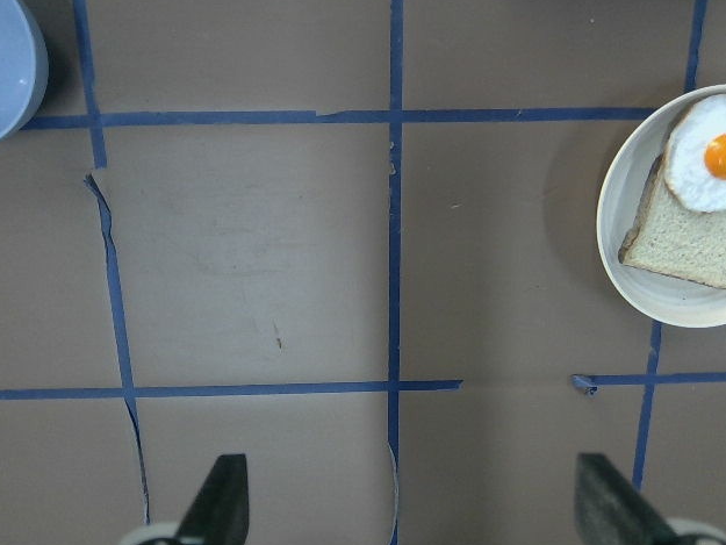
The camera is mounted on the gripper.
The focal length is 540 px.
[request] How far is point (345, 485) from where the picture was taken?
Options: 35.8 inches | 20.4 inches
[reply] 20.4 inches
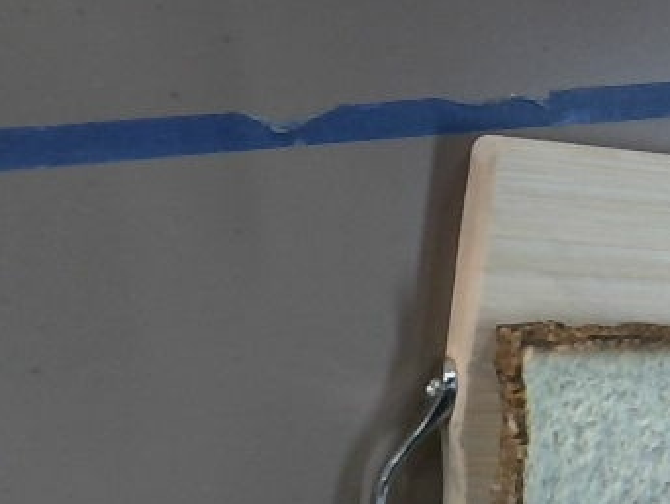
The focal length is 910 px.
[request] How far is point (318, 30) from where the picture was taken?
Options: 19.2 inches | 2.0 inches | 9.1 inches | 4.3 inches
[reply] 9.1 inches
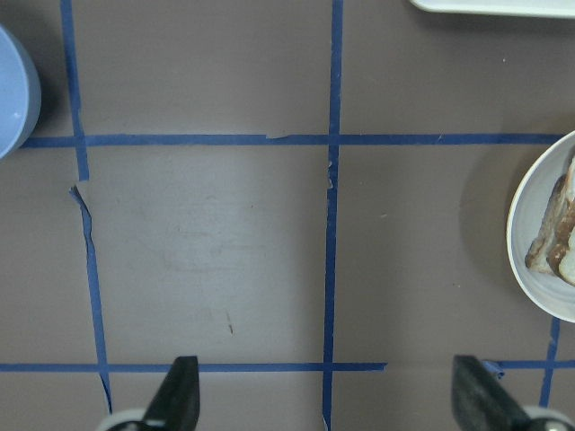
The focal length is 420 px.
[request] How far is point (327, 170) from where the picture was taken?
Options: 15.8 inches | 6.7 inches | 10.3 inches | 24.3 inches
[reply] 15.8 inches
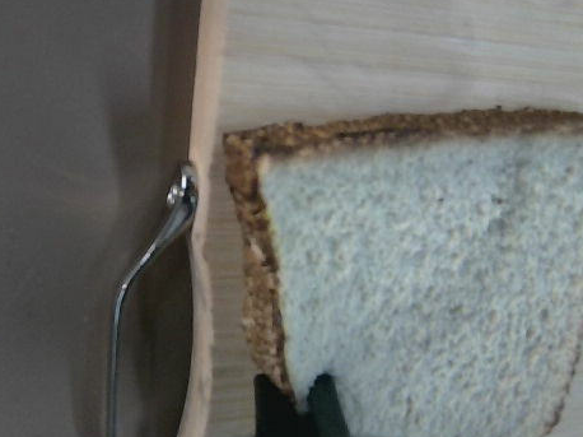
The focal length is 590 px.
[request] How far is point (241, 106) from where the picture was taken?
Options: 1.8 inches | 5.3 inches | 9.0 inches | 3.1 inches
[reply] 5.3 inches
